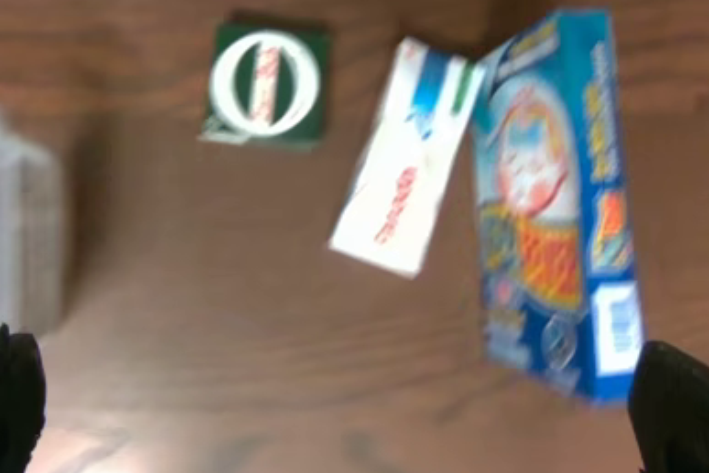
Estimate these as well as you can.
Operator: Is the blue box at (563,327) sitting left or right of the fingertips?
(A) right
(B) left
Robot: A
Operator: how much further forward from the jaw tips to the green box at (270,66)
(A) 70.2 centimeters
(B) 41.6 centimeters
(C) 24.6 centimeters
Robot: C
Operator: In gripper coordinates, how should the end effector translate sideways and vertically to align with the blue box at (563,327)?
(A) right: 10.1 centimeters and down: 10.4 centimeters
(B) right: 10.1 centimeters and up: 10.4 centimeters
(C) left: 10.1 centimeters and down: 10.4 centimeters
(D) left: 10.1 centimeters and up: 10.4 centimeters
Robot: A
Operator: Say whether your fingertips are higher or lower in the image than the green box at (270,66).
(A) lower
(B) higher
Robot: A
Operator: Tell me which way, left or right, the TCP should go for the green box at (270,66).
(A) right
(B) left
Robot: B
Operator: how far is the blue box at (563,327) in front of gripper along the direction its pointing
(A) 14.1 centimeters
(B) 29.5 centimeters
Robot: A
